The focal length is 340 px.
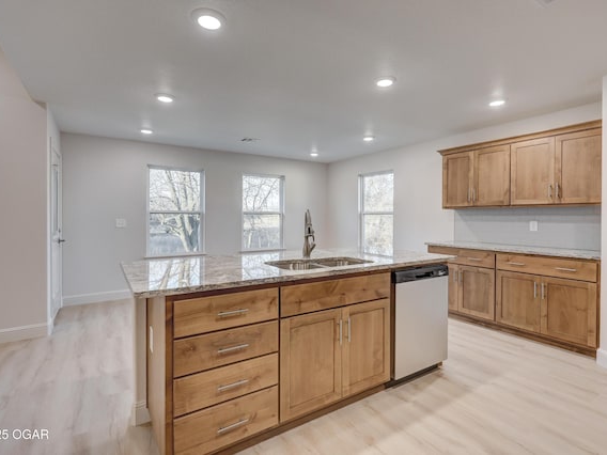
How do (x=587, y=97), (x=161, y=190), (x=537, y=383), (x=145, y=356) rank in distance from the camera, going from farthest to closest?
(x=161, y=190), (x=587, y=97), (x=537, y=383), (x=145, y=356)

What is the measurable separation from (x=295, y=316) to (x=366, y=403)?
876 mm

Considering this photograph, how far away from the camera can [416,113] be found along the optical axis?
368cm

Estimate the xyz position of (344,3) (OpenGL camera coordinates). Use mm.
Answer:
(223, 1205, -1817)

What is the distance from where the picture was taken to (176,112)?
147 inches

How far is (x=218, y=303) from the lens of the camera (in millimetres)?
1699

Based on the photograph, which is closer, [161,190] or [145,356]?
[145,356]

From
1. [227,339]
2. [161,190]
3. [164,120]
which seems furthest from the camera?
[161,190]

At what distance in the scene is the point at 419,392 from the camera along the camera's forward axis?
94.7 inches

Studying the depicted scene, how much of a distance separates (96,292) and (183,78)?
360 cm

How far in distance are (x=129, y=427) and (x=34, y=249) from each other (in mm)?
2447

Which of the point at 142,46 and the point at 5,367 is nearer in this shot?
the point at 142,46

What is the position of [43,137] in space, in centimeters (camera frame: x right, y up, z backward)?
(-265, 92, -352)

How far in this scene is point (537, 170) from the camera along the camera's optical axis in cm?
349

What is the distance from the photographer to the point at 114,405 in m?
2.31

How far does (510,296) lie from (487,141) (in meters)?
1.79

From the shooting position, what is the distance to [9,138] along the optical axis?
3411mm

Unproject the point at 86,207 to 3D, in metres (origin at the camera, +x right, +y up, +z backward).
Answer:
(-3.04, 0.28, -4.82)

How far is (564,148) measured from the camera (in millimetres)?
3252

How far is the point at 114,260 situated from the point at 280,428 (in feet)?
13.4

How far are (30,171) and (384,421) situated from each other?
397 cm

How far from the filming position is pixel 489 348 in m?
3.18
